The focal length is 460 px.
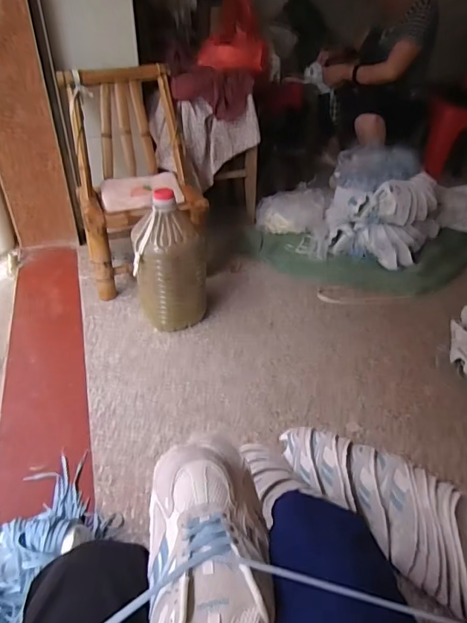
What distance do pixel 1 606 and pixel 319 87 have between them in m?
2.219

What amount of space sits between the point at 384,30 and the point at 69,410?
77.85 inches

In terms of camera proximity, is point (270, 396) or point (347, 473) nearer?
point (347, 473)

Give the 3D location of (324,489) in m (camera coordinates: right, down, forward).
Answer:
(0.181, 0.354, 0.921)

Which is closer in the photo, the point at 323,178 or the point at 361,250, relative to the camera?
the point at 361,250

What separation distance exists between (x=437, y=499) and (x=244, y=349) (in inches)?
25.63

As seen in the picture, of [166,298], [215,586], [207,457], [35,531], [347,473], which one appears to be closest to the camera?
[215,586]

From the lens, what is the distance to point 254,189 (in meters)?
1.835

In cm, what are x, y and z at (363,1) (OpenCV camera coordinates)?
(58.3, -139.5, 208.3)

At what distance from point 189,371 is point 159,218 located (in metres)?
0.428

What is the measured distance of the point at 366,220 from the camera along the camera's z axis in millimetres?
1640

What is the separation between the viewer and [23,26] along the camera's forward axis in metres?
1.339

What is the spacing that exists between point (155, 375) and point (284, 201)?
95.4cm

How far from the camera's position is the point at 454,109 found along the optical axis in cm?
214.0

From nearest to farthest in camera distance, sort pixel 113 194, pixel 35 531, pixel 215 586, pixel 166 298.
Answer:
pixel 215 586 → pixel 35 531 → pixel 166 298 → pixel 113 194

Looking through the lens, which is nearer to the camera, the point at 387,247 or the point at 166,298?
the point at 166,298

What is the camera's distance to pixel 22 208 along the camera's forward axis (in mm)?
1695

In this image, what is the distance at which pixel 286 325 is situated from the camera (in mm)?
1442

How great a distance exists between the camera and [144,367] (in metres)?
1.312

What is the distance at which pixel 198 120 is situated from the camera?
1.588 m

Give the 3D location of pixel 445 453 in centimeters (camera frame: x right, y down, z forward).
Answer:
(49.7, 33.4, 108.9)

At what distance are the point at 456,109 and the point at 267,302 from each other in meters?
1.422

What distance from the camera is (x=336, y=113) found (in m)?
2.235
